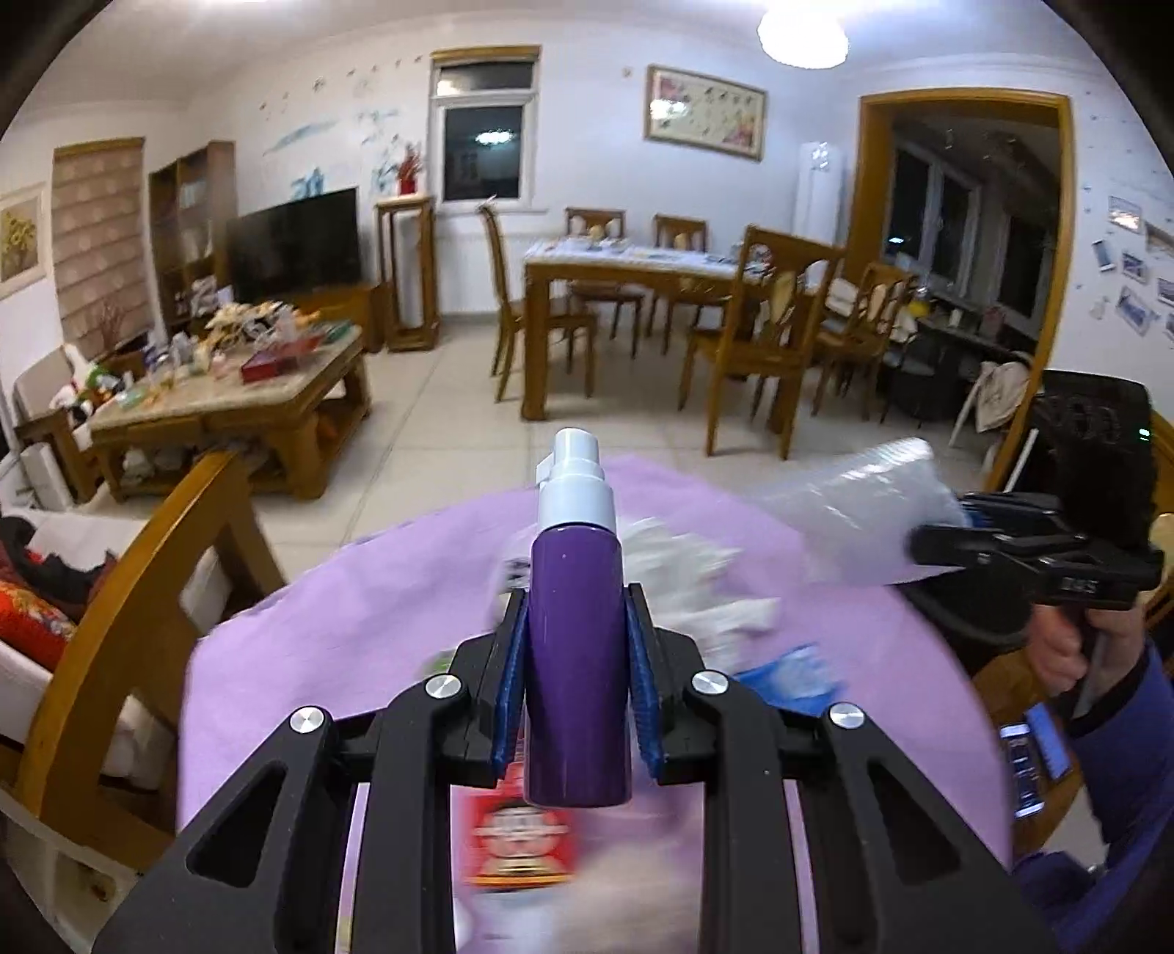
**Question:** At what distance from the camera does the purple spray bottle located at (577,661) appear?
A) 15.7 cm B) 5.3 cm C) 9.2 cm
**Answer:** C)

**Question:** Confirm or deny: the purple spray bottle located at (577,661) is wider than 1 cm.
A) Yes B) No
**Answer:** A)

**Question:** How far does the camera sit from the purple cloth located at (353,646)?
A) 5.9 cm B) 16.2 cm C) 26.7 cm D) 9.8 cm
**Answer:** C)

